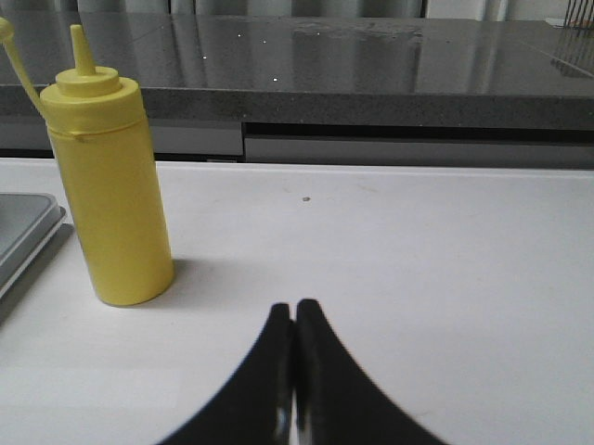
**Question:** Next: point column 63, row 16 or point column 55, row 106, which is closer to the camera?
**Answer:** point column 55, row 106

**Question:** Find the depth of point column 185, row 145. Measure in cm.
**Answer:** 59.5

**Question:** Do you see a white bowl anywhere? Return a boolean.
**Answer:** False

